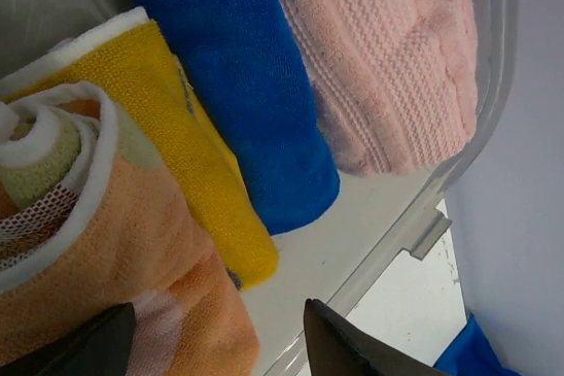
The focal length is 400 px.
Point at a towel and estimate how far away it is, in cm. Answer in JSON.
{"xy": [389, 53], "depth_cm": 17.5}
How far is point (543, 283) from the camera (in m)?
0.461
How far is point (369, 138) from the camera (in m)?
0.210
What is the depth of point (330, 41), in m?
0.169
